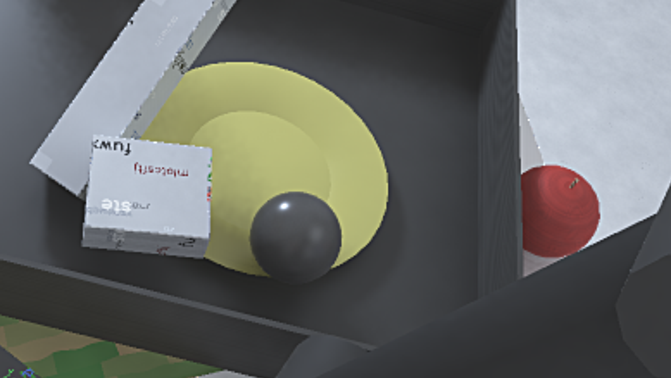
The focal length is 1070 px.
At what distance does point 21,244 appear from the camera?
75.9cm

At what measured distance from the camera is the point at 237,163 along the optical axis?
0.85m

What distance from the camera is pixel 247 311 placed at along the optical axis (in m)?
0.79

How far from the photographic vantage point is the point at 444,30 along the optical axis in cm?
102.1

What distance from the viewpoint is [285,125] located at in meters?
0.89

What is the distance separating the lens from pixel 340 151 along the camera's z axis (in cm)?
88.8
